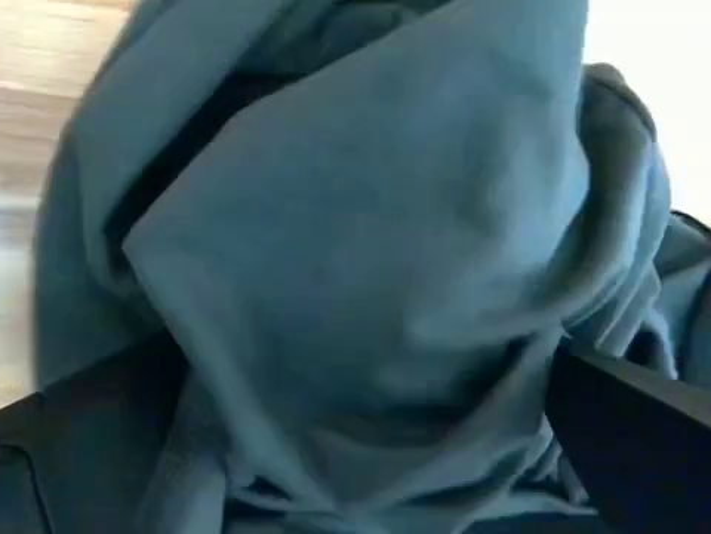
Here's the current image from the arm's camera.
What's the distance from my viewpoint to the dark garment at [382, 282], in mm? 89 mm.
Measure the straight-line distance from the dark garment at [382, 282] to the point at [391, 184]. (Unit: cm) 1.8 cm.
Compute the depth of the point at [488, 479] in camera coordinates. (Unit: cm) 10.8 cm.
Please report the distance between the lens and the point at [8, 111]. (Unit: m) 0.106 m.
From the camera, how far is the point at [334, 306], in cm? 9.0 cm.
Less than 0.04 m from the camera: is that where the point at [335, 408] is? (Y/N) N.
